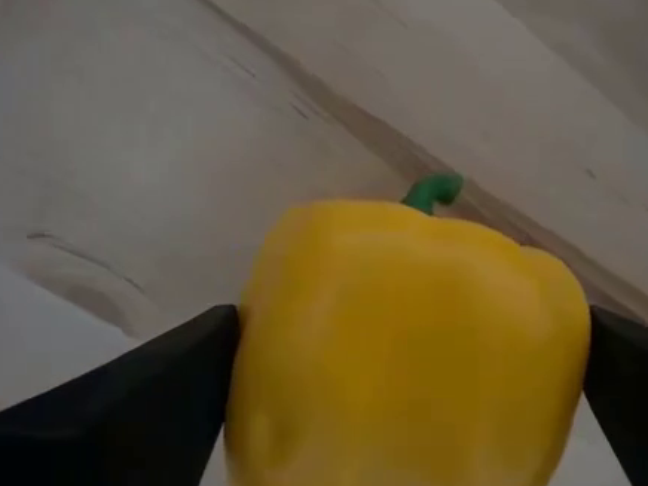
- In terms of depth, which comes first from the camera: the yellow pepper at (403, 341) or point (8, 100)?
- the yellow pepper at (403, 341)
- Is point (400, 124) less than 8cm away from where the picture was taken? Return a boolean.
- false
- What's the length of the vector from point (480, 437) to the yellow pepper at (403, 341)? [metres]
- 0.021m
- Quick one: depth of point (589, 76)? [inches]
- 5.2in
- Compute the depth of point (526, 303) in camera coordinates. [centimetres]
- 8.2cm
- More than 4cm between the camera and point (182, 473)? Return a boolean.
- true
